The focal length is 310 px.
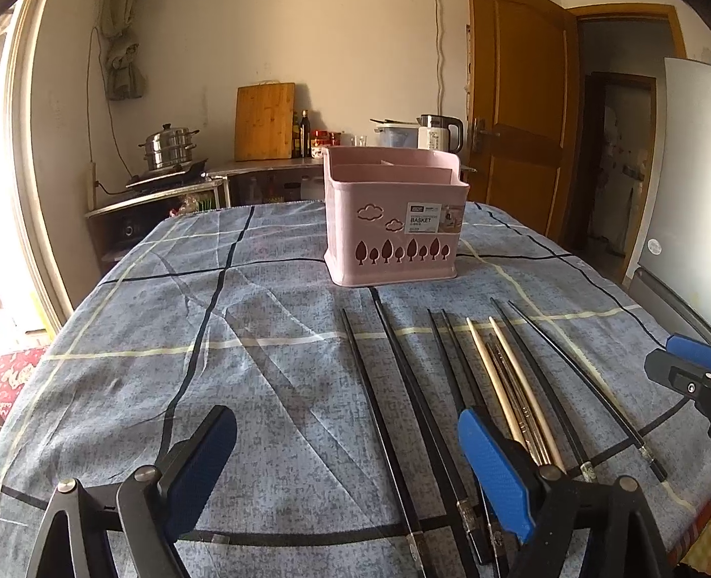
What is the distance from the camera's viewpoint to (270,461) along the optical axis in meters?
0.15

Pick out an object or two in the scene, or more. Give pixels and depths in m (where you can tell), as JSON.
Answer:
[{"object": "blue checked cloth", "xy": [201, 353], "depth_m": 0.224}, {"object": "pink utensil basket", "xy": [393, 222], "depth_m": 0.308}, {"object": "fridge", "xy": [706, 197]}, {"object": "steamer pot", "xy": [168, 146], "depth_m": 1.143}]

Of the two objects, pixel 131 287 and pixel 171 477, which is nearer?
pixel 171 477

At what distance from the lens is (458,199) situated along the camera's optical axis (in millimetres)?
310

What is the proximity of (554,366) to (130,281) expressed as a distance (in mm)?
489

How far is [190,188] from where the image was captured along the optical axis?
1.11 meters

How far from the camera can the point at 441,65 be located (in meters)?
1.43

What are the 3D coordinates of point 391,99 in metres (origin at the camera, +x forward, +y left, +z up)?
(1.508, -0.205, 1.074)

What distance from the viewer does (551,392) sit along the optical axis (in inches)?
7.50

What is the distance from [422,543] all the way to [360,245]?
26.4 centimetres

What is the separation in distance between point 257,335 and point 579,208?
340.4cm

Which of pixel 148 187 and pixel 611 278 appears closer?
pixel 148 187

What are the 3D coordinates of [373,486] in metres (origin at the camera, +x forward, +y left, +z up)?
(0.138, -0.010, -0.102)

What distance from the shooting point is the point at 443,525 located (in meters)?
0.12

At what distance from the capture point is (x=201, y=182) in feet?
3.72

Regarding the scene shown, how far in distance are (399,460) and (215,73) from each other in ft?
6.16

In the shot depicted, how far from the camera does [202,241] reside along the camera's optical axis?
44.6 cm

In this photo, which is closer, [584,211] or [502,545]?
[502,545]
